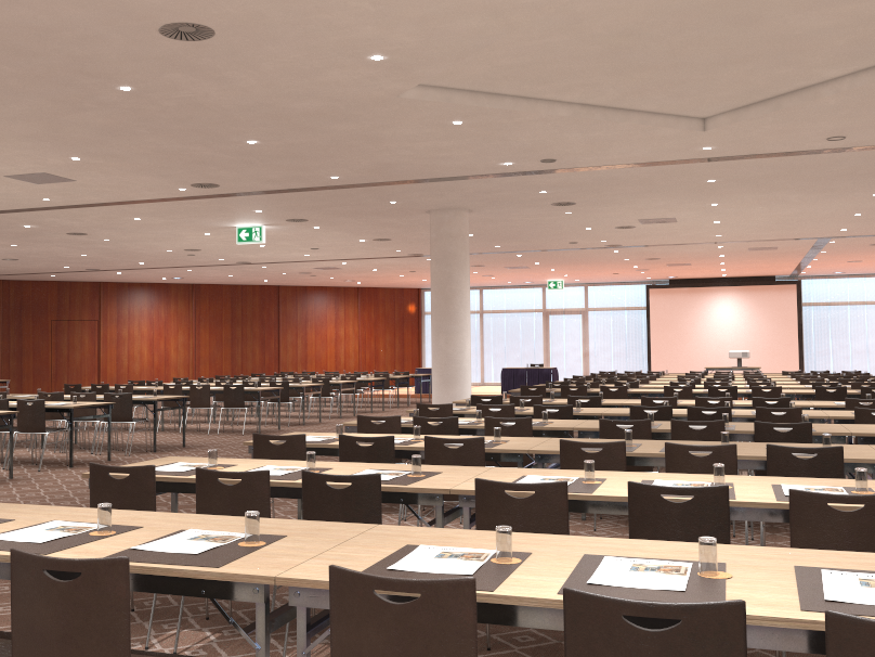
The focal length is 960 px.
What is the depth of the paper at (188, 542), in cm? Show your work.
Edges: (132, 547), (244, 535)
Physical span ~ 42.6 cm
Span in pixels = sqrt((244 - 132)**2 + (547 - 535)**2) = 113 px
Depth = focal length * physical span / span in pixels = 960 * 42.6 / 113 = 361.9 cm
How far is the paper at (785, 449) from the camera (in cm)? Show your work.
Edges: (766, 450), (809, 447)
Physical span ~ 29.9 cm
Span in pixels = sqrt((809 - 766)**2 + (450 - 447)**2) = 43 px
Depth = focal length * physical span / span in pixels = 960 * 29.9 / 43 = 667.5 cm
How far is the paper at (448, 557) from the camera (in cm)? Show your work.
Edges: (387, 567), (495, 551)
Physical span ~ 37.0 cm
Span in pixels = sqrt((495 - 387)**2 + (567 - 551)**2) = 109 px
Depth = focal length * physical span / span in pixels = 960 * 37.0 / 109 = 325.9 cm
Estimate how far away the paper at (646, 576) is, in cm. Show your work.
Edges: (595, 569), (688, 577)
Physical span ~ 29.6 cm
Span in pixels = sqrt((688 - 595)**2 + (577 - 569)**2) = 93 px
Depth = focal length * physical span / span in pixels = 960 * 29.6 / 93 = 305.5 cm
